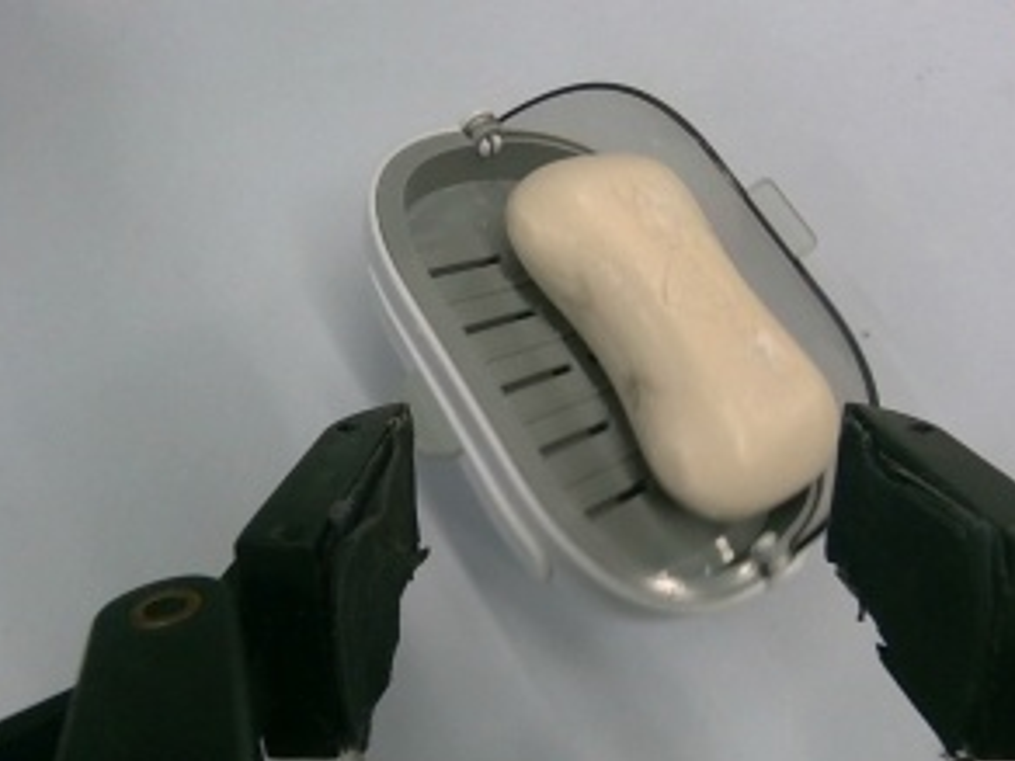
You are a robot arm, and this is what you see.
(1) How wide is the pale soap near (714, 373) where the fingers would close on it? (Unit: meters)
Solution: Close to 0.037 m.
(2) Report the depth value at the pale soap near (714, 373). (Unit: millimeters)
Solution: It's roughly 156 mm from the lens.
